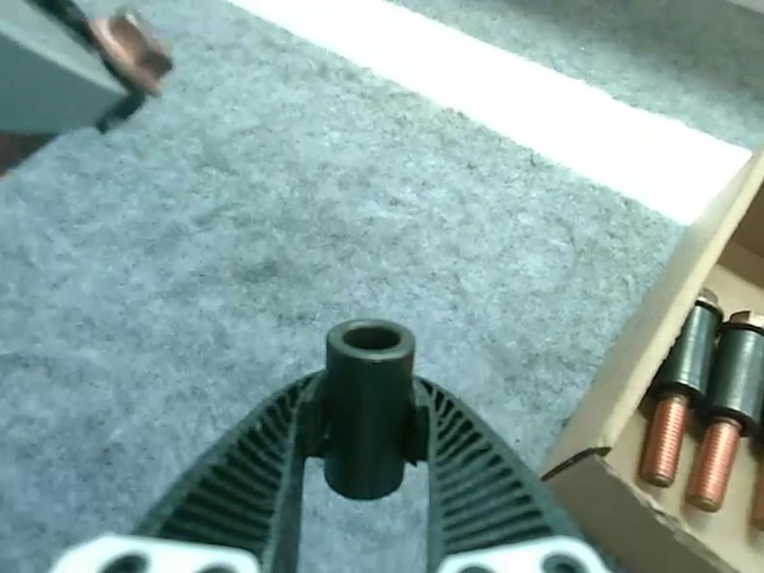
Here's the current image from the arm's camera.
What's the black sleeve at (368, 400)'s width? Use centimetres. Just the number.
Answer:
1.9
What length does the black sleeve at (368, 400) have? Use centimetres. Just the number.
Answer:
3.8
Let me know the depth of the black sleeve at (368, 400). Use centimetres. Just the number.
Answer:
10.6
